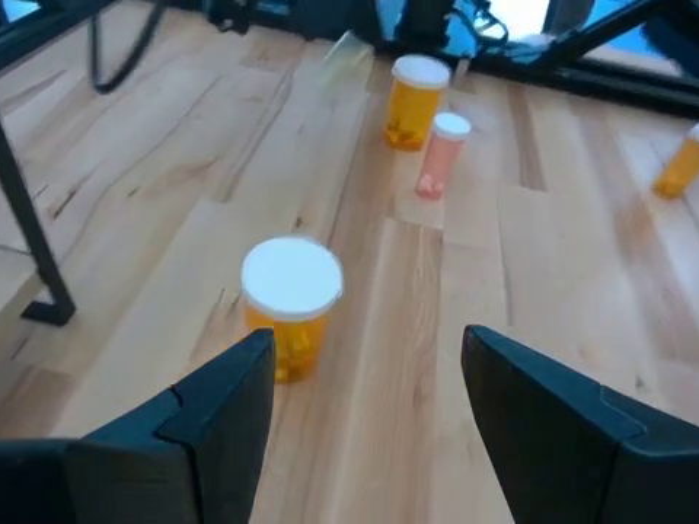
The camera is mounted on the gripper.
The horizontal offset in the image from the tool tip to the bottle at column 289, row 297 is 26 mm to the left.
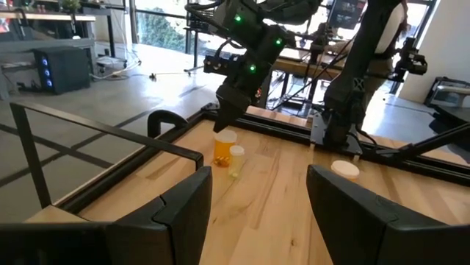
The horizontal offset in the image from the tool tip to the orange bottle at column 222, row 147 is 40 mm to the left.
